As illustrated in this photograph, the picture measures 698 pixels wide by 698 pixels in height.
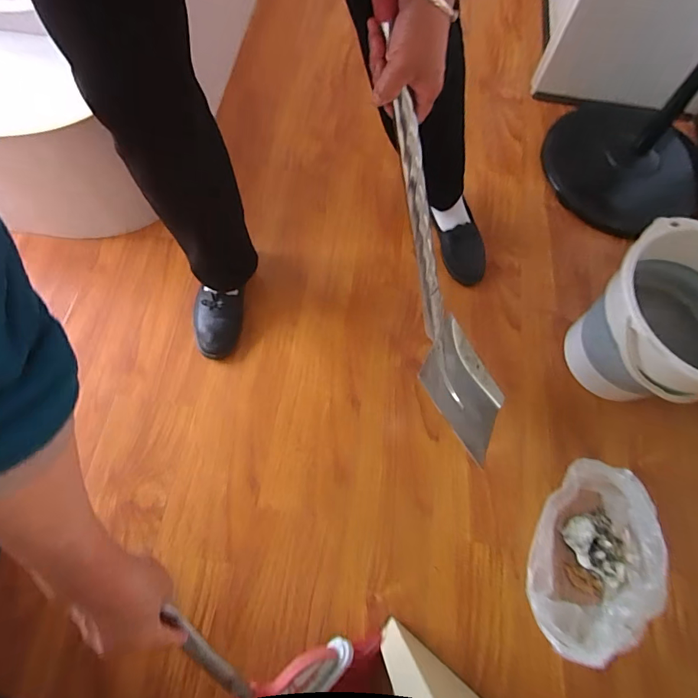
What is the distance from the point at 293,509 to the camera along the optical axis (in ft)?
2.248

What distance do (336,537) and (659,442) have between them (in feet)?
1.988

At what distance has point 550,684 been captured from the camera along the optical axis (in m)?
0.619

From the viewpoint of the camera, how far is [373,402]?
2.486 ft

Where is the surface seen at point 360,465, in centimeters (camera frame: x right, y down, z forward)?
(2.0, 20.4, 72.0)

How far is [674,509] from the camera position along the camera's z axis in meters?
0.710

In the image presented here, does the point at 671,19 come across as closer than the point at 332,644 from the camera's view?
No

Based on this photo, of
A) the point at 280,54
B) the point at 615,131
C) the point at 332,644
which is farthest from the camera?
the point at 280,54

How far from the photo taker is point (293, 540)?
670mm

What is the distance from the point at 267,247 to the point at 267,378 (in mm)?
288

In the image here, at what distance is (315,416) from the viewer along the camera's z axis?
0.746 meters

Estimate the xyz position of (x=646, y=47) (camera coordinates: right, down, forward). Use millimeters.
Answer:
(622, -630, 857)

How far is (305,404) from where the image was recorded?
0.754 m

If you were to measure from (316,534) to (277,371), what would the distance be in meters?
0.294

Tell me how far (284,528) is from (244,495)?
88mm

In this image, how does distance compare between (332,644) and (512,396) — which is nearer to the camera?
(332,644)

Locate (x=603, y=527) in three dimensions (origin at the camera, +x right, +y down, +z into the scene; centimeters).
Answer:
(42.0, 29.4, 67.7)

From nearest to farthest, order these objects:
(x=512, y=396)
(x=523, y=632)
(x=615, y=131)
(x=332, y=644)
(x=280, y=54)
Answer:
1. (x=332, y=644)
2. (x=523, y=632)
3. (x=512, y=396)
4. (x=615, y=131)
5. (x=280, y=54)

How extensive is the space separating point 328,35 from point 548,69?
580 mm

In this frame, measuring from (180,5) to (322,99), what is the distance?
26.70 inches

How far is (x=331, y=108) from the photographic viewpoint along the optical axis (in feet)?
3.326

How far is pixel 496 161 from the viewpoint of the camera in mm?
963

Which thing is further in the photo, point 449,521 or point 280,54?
point 280,54
